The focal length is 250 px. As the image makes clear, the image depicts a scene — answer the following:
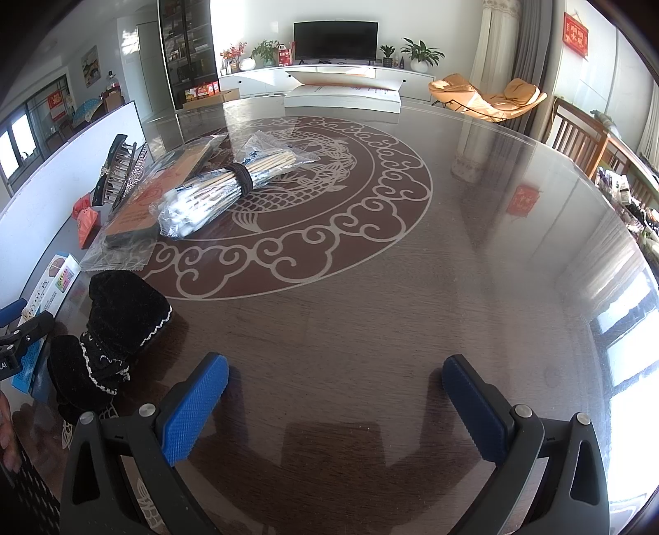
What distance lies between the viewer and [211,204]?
0.533ft

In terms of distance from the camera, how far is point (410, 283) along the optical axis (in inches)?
5.69

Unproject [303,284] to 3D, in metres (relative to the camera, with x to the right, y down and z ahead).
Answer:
(-0.017, 0.001, 0.144)

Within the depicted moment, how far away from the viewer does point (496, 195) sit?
21.0cm

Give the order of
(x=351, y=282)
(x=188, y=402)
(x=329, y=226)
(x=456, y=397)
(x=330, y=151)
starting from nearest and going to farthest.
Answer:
(x=188, y=402) → (x=456, y=397) → (x=351, y=282) → (x=329, y=226) → (x=330, y=151)

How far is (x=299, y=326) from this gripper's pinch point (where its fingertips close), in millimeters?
23

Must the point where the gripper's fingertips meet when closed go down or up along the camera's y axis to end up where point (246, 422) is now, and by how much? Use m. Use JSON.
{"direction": "down", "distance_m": 0.027}

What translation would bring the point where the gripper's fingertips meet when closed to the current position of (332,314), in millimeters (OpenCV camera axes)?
(-2, -20, 3)

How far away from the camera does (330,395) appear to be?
108 mm

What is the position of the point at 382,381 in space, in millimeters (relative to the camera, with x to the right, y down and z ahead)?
(23, 46, 111)

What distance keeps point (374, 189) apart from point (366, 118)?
0.696 feet

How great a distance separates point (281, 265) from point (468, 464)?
0.151 m

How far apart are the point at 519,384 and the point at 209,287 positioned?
0.190 m

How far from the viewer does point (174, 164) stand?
0.226 m

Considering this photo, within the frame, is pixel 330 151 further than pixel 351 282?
Yes

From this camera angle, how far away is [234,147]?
0.267 m

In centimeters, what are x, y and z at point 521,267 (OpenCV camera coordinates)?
(14.2, -1.2, 15.3)

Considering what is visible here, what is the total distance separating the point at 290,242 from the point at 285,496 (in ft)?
0.477

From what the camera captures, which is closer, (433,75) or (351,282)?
(351,282)

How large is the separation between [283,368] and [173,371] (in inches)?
2.46

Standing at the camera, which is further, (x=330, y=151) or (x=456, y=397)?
(x=330, y=151)

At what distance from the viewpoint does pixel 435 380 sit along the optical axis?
111mm

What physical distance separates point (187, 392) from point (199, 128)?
45.2 cm

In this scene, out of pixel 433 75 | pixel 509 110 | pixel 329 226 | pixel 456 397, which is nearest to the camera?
pixel 456 397

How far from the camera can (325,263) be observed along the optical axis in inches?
6.02

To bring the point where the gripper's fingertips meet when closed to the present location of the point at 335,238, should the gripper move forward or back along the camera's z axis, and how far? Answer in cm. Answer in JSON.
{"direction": "forward", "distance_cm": 3.7}

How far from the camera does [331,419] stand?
10.1cm
